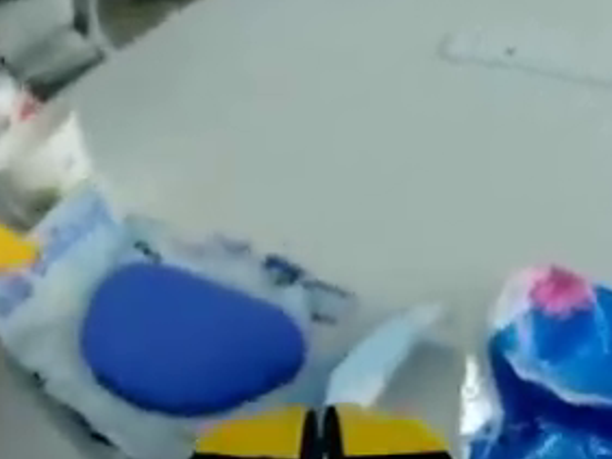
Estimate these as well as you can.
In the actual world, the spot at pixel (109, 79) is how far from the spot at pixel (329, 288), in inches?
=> 16.8 inches or so.
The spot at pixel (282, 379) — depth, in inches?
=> Roughly 6.9 inches from the viewpoint.
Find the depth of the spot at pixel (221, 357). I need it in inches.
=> I'd say 7.1 inches.
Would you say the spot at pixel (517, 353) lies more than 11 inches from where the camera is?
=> No
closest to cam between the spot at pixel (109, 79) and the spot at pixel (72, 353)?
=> The spot at pixel (72, 353) is the nearer one.
